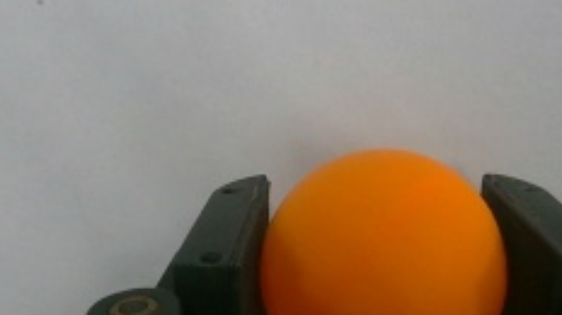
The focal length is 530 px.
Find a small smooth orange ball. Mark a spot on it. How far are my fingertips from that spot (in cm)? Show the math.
Where the fingertips would meet: at (379, 260), depth ≈ 11.2 cm
Small smooth orange ball: at (383, 260), depth ≈ 8.1 cm
Forward = object depth - fingertip depth = 8.1 - 11.2 = -3.1 cm
Right of the fingertips ≈ -0.2 cm
Down from the fingertips ≈ -0.2 cm
Distance = sqrt(forward^2 + right^2 + down^2) = sqrt((-3.1)^2 + (-0.2)^2 + (-0.2)^2) = 3.1 cm
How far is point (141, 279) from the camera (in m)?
0.12
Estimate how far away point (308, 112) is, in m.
0.11
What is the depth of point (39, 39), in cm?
11.3
